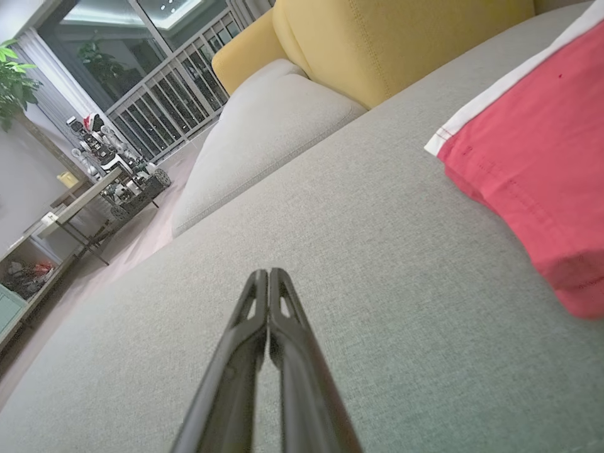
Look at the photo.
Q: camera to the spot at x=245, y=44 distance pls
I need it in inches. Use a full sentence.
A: From where the picture was taken, the spot at x=245, y=44 is about 104.6in away.
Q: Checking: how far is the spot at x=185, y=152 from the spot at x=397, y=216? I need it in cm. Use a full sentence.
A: The spot at x=397, y=216 lies at a distance from the spot at x=185, y=152 of about 419.6cm.
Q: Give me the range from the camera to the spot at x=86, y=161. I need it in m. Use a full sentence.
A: Relative to the camera, the spot at x=86, y=161 sits at a depth of 2.740m.
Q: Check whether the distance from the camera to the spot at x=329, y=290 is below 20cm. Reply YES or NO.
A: NO.
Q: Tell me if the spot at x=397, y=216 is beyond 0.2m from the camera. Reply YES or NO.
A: YES.
